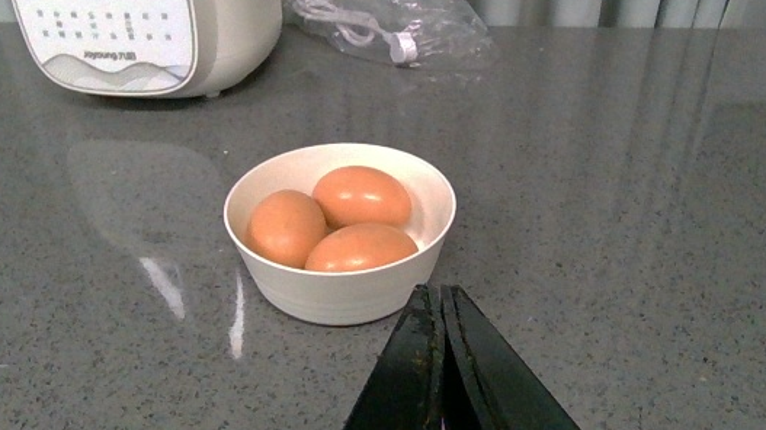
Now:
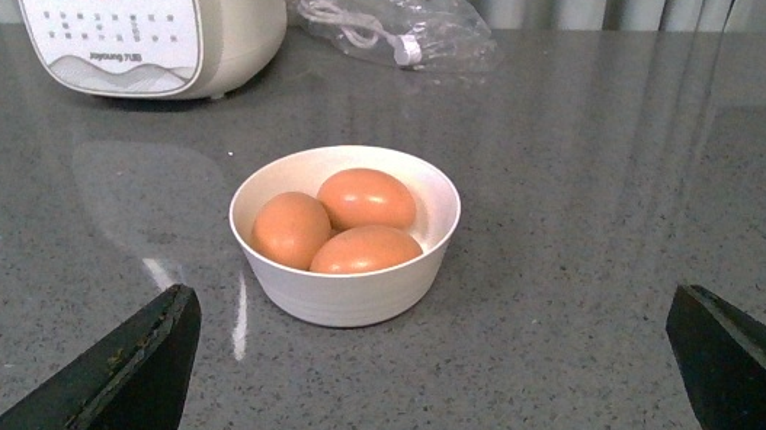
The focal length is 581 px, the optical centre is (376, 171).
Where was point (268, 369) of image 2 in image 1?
[263, 368]
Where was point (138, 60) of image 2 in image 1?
[133, 58]
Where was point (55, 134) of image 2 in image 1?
[50, 133]
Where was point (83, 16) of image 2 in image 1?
[77, 15]
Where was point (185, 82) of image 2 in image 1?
[180, 80]
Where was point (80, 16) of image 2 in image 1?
[74, 15]
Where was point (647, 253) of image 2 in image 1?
[643, 249]
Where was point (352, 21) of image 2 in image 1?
[348, 18]
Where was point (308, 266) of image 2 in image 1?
[303, 264]
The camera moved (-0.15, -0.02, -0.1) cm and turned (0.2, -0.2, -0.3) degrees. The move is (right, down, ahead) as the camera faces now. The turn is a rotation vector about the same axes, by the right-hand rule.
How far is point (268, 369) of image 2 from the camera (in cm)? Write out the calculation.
Match in image 1: (263, 368)
Lens distortion: small
With the camera's turn undone = (263, 368) rotated by (-0.2, 0.2, 0.3) degrees = (264, 370)
Parallax in x = 264 - 268 = -4 px, too small to triangulate
Estimated depth: about 26.8 cm
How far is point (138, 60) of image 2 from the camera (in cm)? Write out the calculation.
Match in image 1: (133, 58)
Lens distortion: small
With the camera's turn undone = (133, 58) rotated by (-0.2, 0.2, 0.3) degrees = (136, 59)
Parallax in x = 136 - 138 = -2 px, too small to triangulate
Estimated depth: about 47.0 cm
